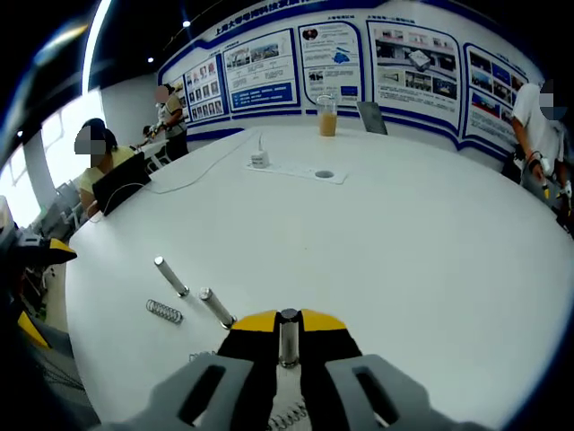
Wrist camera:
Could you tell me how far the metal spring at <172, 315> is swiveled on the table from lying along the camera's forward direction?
76 deg

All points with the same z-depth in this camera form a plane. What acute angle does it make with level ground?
54 deg

